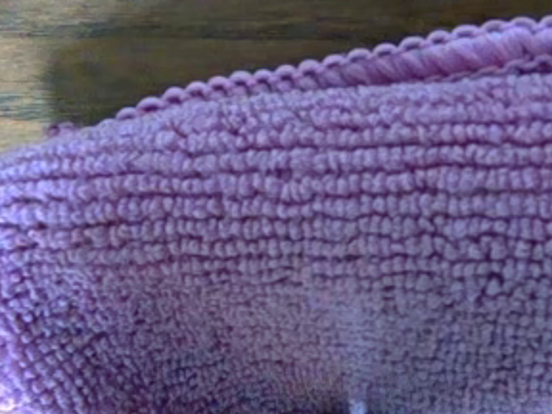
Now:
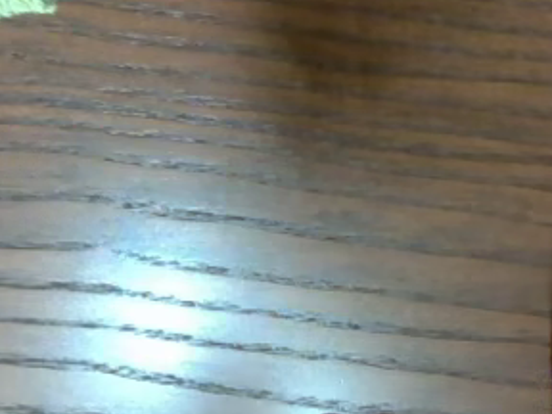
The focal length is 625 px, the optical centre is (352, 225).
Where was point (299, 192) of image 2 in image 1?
[3, 38]
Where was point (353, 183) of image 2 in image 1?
[82, 7]
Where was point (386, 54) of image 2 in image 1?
out of view
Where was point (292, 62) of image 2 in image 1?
out of view
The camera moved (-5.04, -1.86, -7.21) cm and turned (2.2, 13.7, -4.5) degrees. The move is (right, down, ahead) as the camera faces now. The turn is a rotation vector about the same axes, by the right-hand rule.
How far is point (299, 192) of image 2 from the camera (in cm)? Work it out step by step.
In image 1: (3, 38)
Lens distortion: small
With the camera's turn undone = (3, 38) rotated by (-2.2, -13.7, 4.5) degrees = (-202, -6)
Disparity in x = -202 − 299 = -501 px
Pixels from centre = -202 − 352 = -554 px
Depth = (focal length × move right − pixels from centre × move ahead) / disparity = (625 × (-5.04) − (-554) × (-7.21)) / (-501) = (-3150 − 3994.34) / (-501) = -7144.34 / (-501) = 14.3 cm
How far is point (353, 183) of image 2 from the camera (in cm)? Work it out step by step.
In image 1: (82, 7)
Lens distortion: small
With the camera's turn undone = (82, 7) rotated by (-2.2, -13.7, 4.5) degrees = (-93, -25)
Disparity in x = -93 − 353 = -446 px
Pixels from centre = -93 − 352 = -445 px
Depth = (focal length × move right − pixels from centre × move ahead) / disparity = (625 × (-5.04) − (-445) × (-7.21)) / (-446) = (-3150 − 3208.45) / (-446) = -6358.45 / (-446) = 14.3 cm
